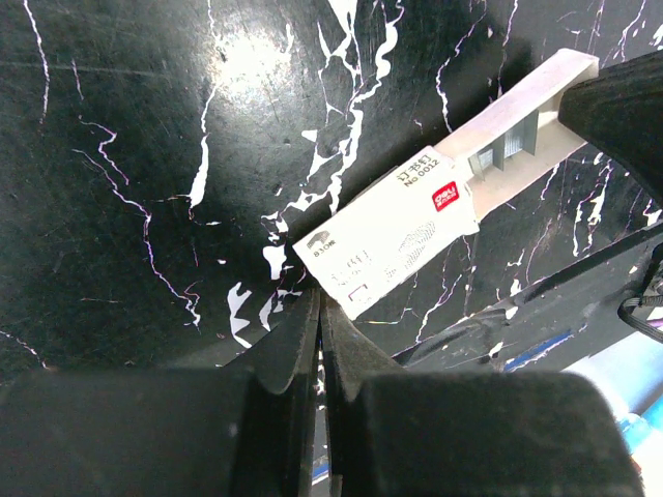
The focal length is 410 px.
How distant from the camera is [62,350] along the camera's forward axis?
118mm

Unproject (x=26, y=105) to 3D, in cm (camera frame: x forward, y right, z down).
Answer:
(8.2, -6.1, -3.0)

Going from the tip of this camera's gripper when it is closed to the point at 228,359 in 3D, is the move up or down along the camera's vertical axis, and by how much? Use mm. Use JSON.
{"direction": "down", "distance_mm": 22}

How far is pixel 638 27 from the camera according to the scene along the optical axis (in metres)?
0.144

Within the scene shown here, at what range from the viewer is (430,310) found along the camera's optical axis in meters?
0.191

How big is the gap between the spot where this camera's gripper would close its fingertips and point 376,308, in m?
0.033

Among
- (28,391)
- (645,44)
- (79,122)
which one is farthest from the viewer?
(645,44)

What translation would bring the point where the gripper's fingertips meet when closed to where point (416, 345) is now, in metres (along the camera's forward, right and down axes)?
(0.066, 0.051, 0.031)

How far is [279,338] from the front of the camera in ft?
0.321

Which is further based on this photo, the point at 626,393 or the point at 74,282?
the point at 626,393

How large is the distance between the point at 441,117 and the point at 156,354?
0.121m

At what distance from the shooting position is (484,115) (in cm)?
12.6

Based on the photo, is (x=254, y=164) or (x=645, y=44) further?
(x=645, y=44)

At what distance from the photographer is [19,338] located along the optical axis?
0.110 m

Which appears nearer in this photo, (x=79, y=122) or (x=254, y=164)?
(x=79, y=122)

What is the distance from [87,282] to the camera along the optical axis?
0.358 feet

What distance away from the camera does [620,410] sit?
0.554 metres

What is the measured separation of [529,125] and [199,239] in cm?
10.9

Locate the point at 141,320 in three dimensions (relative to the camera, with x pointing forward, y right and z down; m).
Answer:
(0.124, -0.056, 0.021)

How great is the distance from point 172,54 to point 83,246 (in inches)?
2.09

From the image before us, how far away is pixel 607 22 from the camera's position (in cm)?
13.6

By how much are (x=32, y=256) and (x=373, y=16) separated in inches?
4.09

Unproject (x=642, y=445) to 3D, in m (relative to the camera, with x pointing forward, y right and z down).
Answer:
(0.573, 0.455, 0.277)

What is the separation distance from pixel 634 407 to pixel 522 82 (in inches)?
25.94

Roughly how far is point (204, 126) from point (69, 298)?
0.060 metres

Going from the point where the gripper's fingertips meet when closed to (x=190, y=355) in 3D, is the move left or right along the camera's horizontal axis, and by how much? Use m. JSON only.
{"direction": "left", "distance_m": 0.045}

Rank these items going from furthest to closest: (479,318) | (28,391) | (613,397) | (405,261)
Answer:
(613,397) > (479,318) > (405,261) > (28,391)
